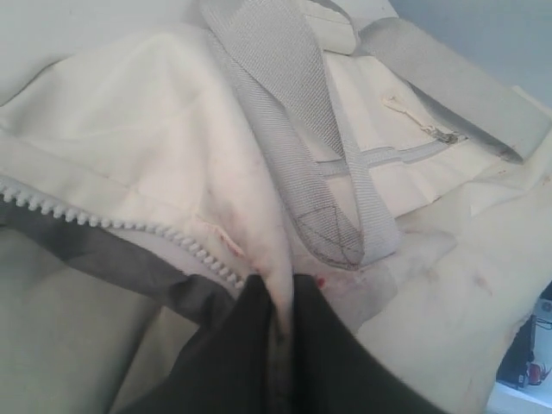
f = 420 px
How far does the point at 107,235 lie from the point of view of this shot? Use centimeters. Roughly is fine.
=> Around 15 centimeters.
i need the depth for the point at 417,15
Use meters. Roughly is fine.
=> Around 0.48 meters.
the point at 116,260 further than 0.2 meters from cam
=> No.
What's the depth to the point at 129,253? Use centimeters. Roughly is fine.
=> Around 15 centimeters.
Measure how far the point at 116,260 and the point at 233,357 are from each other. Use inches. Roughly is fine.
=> Around 3 inches.
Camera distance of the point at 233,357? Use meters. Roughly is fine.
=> Around 0.08 meters.
